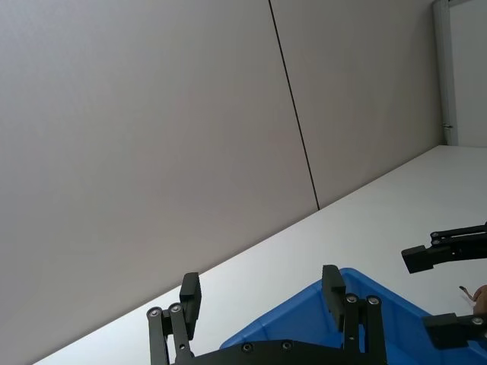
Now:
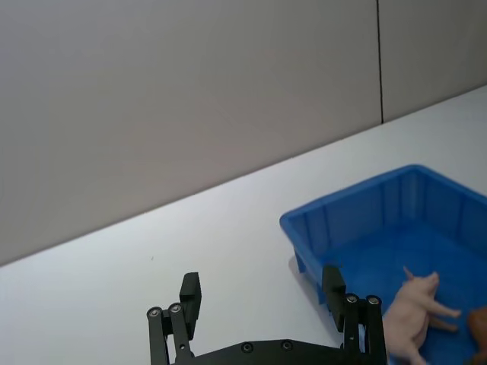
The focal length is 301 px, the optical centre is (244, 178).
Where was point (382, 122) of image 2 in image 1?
[318, 207]
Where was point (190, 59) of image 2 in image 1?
[123, 174]
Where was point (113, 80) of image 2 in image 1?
[39, 204]
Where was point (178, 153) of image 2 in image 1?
[115, 269]
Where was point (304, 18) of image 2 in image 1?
[232, 127]
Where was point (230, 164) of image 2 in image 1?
[173, 271]
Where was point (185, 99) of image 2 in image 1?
[119, 213]
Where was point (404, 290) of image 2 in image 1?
out of view
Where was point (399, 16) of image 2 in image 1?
[316, 117]
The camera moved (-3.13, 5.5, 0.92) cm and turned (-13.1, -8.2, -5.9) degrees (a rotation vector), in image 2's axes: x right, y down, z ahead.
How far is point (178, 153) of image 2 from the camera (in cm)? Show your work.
Match in image 1: (115, 269)
Lens distortion: small
Without the rotation = (115, 269) rotated by (13.1, 8.2, 5.9) degrees = (163, 185)
Parallax in y = 185 - 153 = 32 px
Pixels from centre = 185 - 178 = 7 px
Depth = (focal length · move down - pixels from centre · move ahead) / parallax = (301 · 5.5 - 7 · 0.92) / 32 = (1655.5 - 6.44) / 32 = 1649.06 / 32 = 51.5 cm
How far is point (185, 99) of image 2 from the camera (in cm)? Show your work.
Match in image 1: (119, 213)
Lens distortion: small
Without the rotation = (119, 213) rotated by (13.1, 8.2, 5.9) degrees = (167, 134)
Parallax in y = 134 - 99 = 35 px
Pixels from centre = 134 - 178 = -44 px
Depth = (focal length · move down - pixels from centre · move ahead) / parallax = (301 · 5.5 - (-44) · 0.92) / 35 = (1655.5 - (-40.48)) / 35 = 1695.98 / 35 = 48.5 cm
